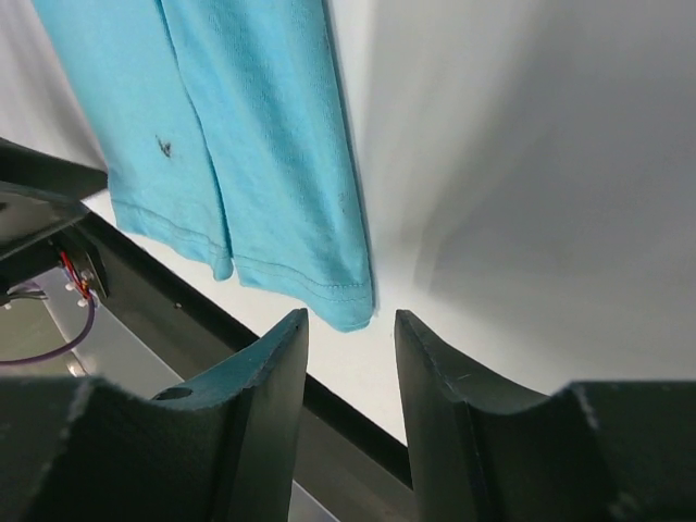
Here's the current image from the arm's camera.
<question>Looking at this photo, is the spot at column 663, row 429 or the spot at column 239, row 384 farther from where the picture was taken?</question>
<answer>The spot at column 239, row 384</answer>
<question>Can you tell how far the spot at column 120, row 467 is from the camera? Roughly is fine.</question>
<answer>Roughly 42 mm</answer>
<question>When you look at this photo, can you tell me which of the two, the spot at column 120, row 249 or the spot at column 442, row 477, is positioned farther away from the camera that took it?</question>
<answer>The spot at column 120, row 249</answer>
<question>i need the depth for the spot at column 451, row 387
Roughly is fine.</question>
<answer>Roughly 76 mm</answer>
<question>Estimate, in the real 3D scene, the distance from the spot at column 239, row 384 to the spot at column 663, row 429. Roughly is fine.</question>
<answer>Roughly 73 mm</answer>
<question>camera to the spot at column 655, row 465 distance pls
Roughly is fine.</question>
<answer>Roughly 28 mm</answer>
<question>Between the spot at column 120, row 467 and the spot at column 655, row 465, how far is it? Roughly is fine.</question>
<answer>Roughly 48 mm</answer>
